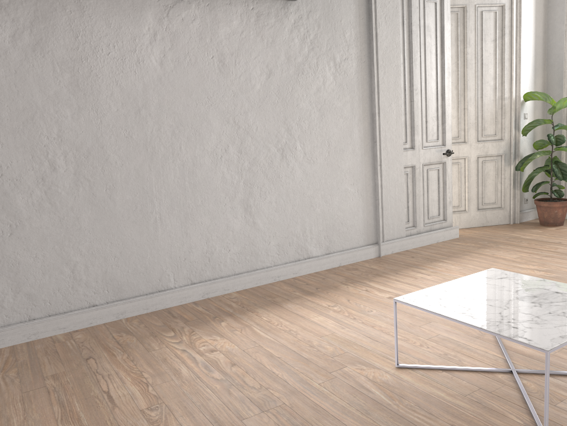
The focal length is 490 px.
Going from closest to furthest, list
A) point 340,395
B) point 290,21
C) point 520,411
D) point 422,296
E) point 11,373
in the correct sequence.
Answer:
point 520,411
point 340,395
point 422,296
point 11,373
point 290,21

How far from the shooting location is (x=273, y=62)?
13.9ft

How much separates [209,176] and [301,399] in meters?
2.14

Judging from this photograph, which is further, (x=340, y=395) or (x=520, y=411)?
(x=340, y=395)

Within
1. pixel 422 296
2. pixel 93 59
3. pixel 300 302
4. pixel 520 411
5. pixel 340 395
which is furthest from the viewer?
pixel 300 302

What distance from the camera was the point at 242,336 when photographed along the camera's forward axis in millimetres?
3263

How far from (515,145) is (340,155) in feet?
9.05

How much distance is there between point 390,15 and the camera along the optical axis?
488cm

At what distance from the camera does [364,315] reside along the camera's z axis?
11.4ft

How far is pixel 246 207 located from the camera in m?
4.25

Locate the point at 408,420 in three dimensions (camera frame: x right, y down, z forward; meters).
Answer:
(0.56, 0.91, 2.19)

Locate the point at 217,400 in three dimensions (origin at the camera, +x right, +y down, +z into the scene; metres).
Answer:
(-0.33, 0.92, 2.48)

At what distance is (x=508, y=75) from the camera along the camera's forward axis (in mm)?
5989

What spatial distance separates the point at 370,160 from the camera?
493cm

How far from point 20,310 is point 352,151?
314 centimetres

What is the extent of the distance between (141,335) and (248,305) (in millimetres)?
859

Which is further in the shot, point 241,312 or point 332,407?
point 241,312

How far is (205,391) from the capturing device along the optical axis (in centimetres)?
257

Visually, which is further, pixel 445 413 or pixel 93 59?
pixel 93 59

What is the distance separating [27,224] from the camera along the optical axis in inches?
133

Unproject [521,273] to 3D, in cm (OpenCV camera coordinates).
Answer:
(205, 48, 422)

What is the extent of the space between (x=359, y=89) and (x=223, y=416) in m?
3.43

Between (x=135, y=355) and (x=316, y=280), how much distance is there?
6.04 ft
